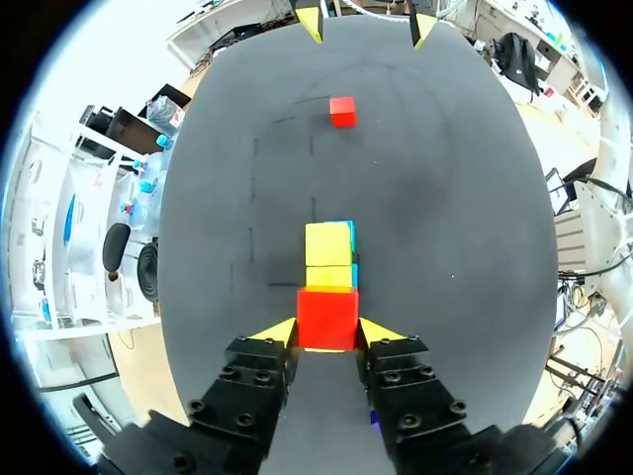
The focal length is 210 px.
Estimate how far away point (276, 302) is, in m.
0.240
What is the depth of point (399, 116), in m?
0.239
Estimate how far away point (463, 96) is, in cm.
22.3
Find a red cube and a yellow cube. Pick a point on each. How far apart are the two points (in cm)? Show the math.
Red cube: at (341, 106), depth ~ 22.2 cm
Yellow cube: at (328, 239), depth ~ 14.6 cm
Difference across the image ~ 17.0 cm
Depth difference = 22.2 - 14.6 = 7.6 cm
Straight-line distance = sqrt(difference across the image**2 + depth difference**2) = sqrt(17.0**2 + 7.6**2) = 18.6 cm
